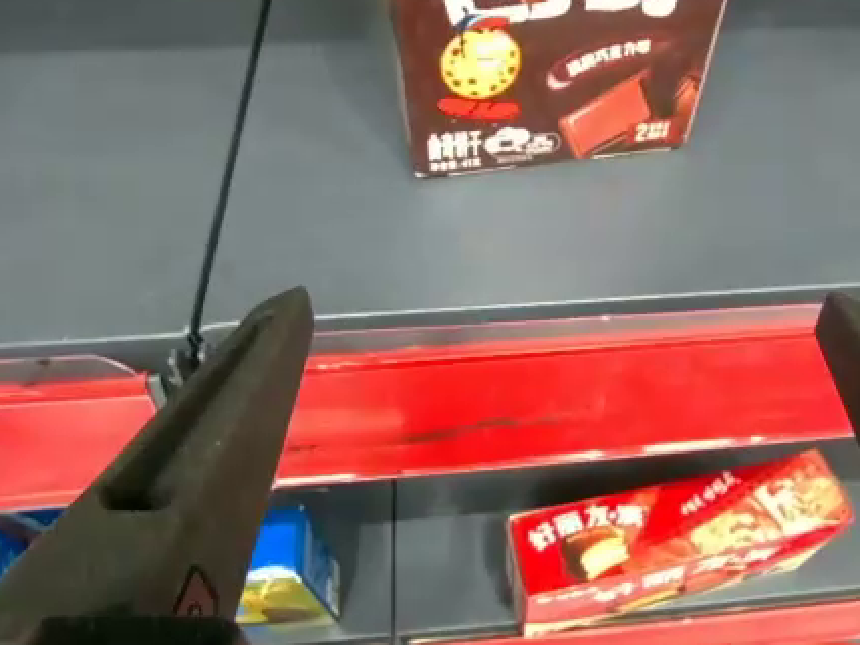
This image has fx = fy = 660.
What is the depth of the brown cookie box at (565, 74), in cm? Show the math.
Real size ≈ 9.2 cm
Edge pixels: (399, 74), (703, 74)
Size in the image = 703 - 399 = 304 px
Distance = focal length × real size / size in the image = 660 × 9.2 / 304 = 20.0 cm
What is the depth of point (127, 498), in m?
0.076
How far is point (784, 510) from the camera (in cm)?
47.1
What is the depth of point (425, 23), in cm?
16.9
